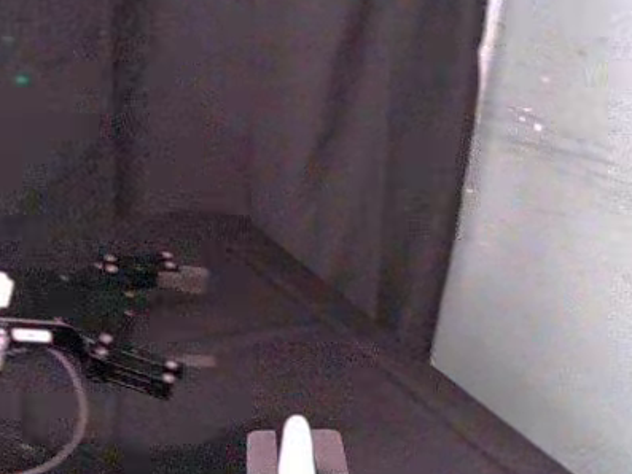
less depth (point (24, 70) vs point (416, 83)) ... Point (24, 70)
nearer the camera, point (280, 347) or point (316, 131) ... Point (280, 347)
point (500, 202) distance from lens ... 89.9 centimeters
point (569, 186) depth (from camera) ... 80.9 centimeters
dist point (245, 145) to point (416, 83) ... 25.3 centimeters
